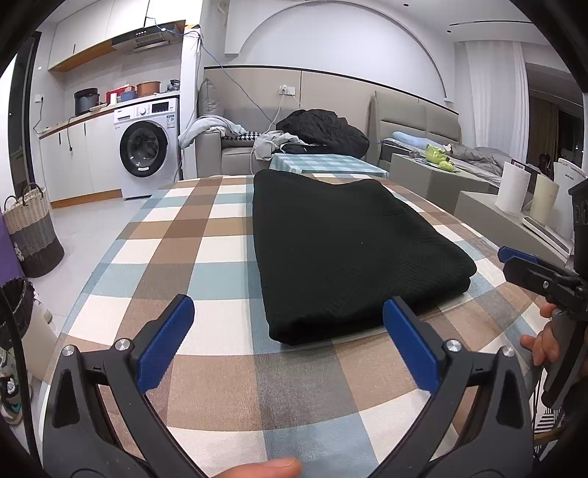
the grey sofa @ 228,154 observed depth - 158 cm
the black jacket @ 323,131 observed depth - 173 cm
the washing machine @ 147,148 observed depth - 156 cm
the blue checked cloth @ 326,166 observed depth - 124 cm
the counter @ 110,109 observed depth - 131 cm
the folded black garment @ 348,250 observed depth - 26 cm
